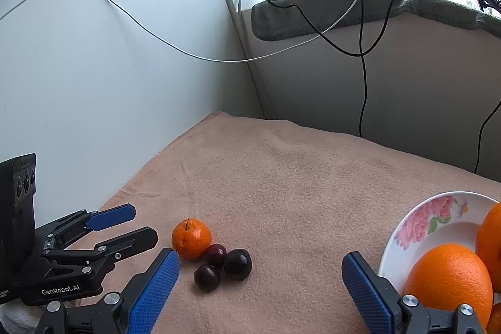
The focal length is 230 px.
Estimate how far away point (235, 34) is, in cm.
41.2
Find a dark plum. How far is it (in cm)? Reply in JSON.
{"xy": [237, 265], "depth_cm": 18.4}
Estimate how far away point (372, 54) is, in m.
0.282
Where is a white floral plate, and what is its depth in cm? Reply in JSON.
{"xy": [452, 216], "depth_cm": 14.3}
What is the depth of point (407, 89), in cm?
28.1
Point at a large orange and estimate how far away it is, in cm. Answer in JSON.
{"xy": [438, 271], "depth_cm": 9.2}
